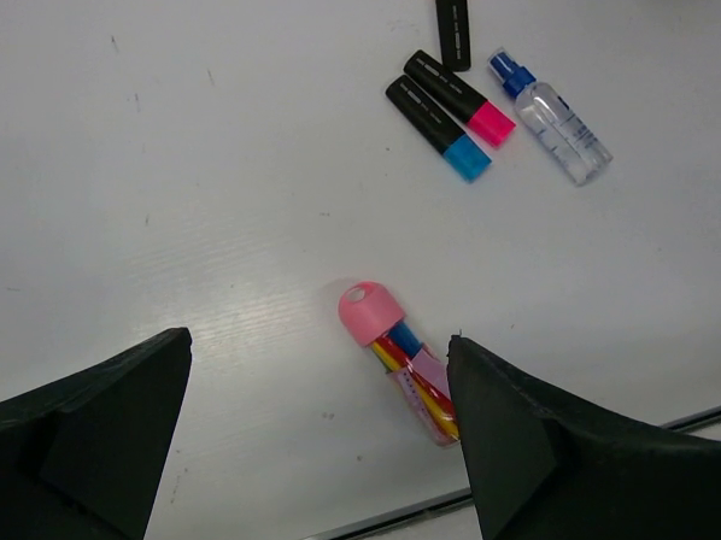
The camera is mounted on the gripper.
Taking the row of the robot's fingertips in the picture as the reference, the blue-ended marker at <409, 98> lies above it.
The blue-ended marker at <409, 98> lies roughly 30 centimeters from the fingertips.
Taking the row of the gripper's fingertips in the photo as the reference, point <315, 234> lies above it.
